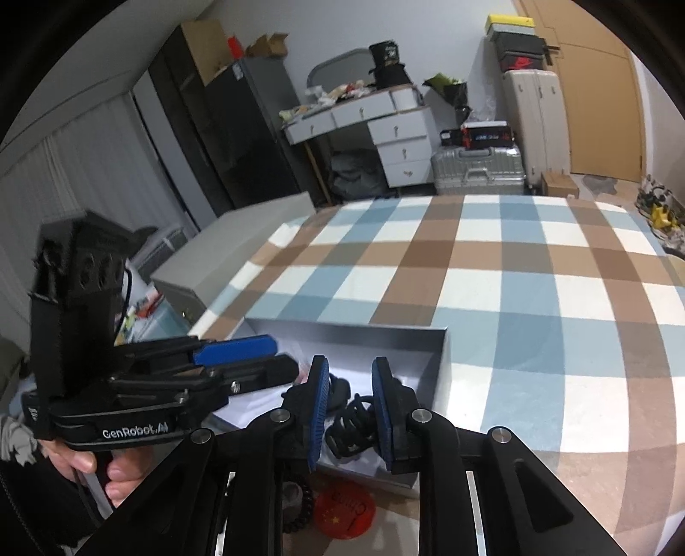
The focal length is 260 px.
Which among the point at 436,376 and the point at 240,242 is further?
the point at 240,242

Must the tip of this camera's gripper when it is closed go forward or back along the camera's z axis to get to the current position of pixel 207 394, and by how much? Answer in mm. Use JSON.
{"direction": "back", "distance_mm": 28}

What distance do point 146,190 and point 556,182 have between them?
12.445 feet

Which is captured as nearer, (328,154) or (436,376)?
(436,376)

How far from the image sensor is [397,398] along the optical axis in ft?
0.288

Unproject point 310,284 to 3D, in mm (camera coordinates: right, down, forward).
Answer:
(-54, -16, 359)

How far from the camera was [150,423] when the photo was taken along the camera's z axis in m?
0.073

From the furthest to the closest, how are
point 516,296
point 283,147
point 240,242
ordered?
point 283,147 → point 240,242 → point 516,296

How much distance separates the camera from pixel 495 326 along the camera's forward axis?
0.681 feet

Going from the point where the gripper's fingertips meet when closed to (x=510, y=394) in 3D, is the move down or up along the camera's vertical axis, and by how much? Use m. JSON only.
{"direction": "down", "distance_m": 0.036}

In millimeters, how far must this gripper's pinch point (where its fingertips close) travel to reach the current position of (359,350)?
69

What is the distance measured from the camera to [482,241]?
30.7 centimetres

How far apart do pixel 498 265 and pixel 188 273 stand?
1.770ft

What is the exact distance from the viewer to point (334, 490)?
144 millimetres

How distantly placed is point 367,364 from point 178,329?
0.830 meters

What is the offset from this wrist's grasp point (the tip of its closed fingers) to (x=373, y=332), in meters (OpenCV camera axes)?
(0.015, -0.012, 0.047)

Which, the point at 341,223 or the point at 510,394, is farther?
the point at 341,223

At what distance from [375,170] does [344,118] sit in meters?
0.468

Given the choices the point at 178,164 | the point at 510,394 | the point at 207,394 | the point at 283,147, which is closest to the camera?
the point at 207,394

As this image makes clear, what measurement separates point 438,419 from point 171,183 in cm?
344.8

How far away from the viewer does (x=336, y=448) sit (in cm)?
14.3

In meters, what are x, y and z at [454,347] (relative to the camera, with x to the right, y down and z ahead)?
(0.089, 0.043, 0.209)

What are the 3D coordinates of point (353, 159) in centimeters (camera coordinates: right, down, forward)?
(2.8, -100.0, 174.0)

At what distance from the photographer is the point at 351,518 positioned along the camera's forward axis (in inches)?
4.88

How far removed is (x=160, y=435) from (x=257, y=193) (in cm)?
234.1

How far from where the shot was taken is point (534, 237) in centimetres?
27.6

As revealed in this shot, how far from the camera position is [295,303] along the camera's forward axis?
33.9cm
